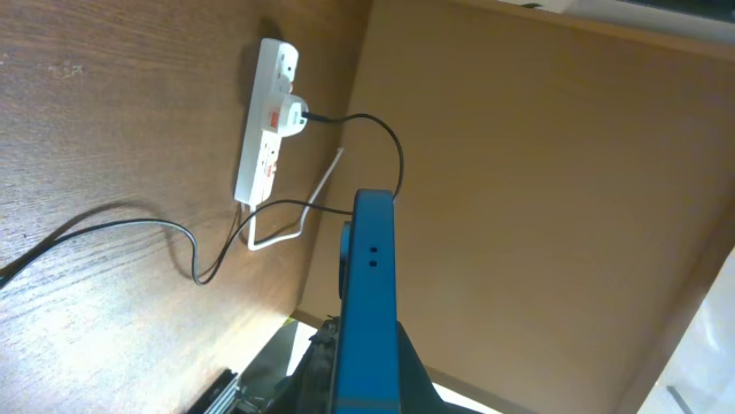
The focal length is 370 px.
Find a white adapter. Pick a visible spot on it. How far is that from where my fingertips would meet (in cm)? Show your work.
Where the fingertips would meet: pixel (364, 340), depth ≈ 9.5 cm
White adapter: pixel (277, 121), depth ≈ 43.2 cm
Forward = object depth - fingertip depth = 43.2 - 9.5 = 33.7 cm
Right of the fingertips ≈ -10.4 cm
Down from the fingertips ≈ -13.4 cm
Straight-line distance = √(forward² + right² + down²) = √(33.7² + (-10.4)² + (-13.4)²) = 37.7 cm
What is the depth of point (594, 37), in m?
0.675
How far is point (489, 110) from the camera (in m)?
0.744
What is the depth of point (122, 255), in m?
0.332
